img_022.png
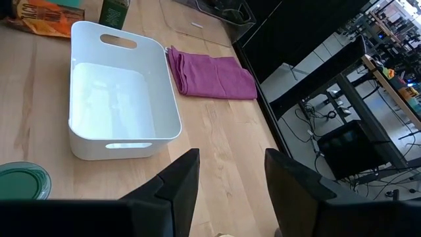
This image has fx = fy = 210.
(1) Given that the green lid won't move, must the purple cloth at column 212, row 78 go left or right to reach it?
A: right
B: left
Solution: B
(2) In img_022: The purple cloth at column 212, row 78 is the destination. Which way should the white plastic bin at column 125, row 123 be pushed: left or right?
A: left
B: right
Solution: B
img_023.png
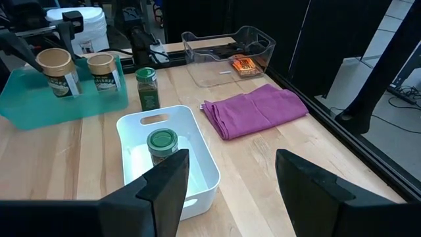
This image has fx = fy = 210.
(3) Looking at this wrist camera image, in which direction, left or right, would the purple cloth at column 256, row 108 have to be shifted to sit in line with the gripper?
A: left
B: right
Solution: A
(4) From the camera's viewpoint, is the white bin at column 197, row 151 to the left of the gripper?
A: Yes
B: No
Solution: A
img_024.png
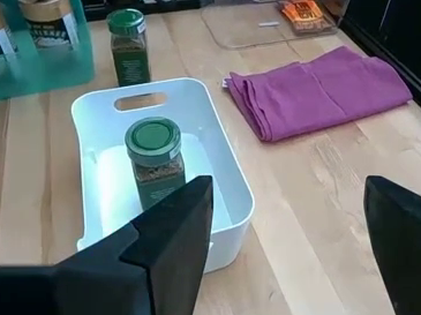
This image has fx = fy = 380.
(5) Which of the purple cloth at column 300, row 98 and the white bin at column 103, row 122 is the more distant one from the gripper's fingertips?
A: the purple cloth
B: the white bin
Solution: A
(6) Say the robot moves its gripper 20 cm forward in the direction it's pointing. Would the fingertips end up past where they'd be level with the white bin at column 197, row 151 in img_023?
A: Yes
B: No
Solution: B
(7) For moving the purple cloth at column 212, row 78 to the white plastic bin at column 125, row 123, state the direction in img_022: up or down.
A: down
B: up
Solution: A
